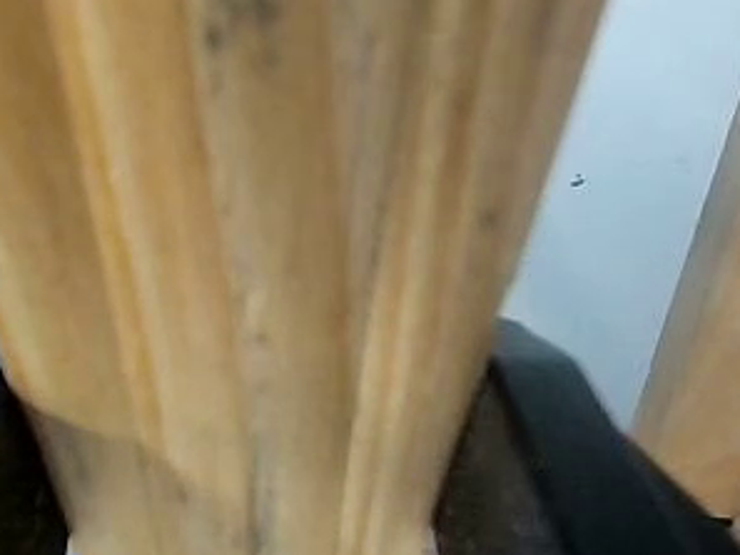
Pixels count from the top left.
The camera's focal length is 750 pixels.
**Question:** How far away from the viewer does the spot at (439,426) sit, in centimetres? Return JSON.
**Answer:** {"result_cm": 7.4}

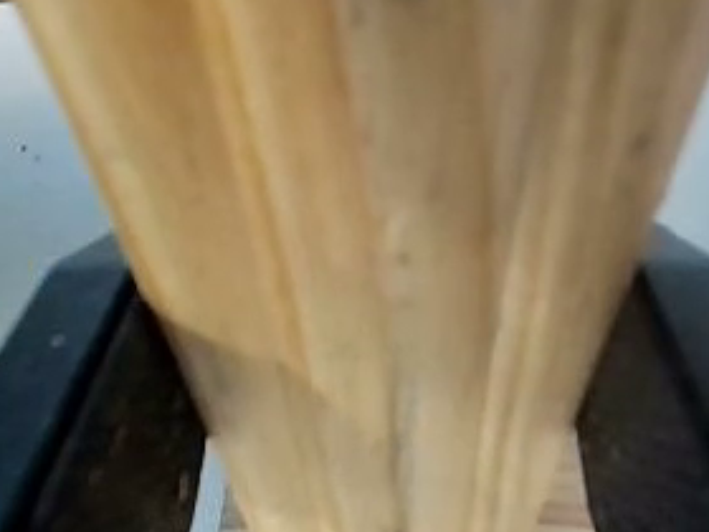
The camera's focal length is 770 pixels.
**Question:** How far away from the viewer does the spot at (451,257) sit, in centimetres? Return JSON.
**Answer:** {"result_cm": 6.1}

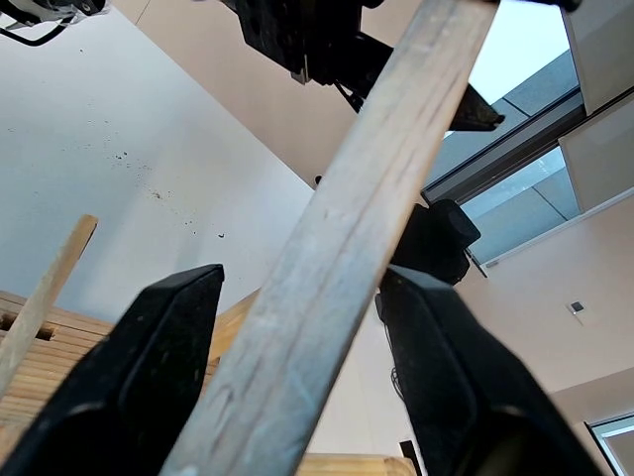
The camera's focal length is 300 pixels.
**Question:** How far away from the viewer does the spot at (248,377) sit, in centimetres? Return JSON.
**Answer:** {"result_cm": 6.7}

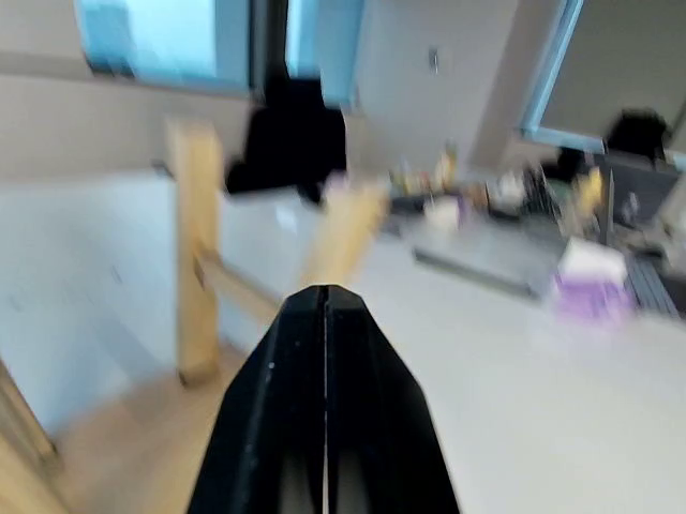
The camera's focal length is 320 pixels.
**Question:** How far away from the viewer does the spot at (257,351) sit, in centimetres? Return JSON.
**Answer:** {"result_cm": 7.0}

